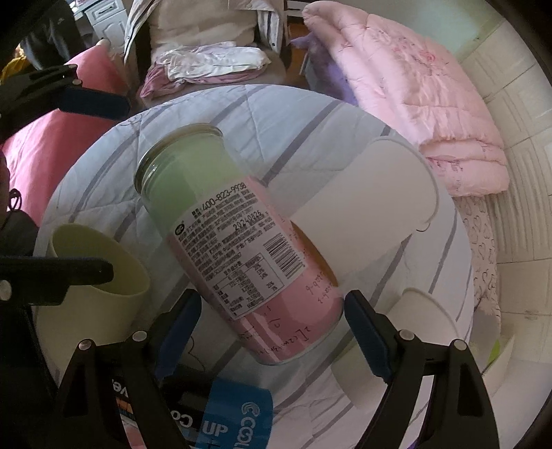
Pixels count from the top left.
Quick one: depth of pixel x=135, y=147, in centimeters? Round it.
15 cm
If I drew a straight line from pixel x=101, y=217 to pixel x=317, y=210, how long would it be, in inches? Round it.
7 in
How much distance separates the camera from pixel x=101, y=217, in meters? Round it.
0.14 m
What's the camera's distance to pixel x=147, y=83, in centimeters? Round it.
41 cm
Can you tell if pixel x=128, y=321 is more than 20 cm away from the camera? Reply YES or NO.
NO
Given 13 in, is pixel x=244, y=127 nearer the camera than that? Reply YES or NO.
YES
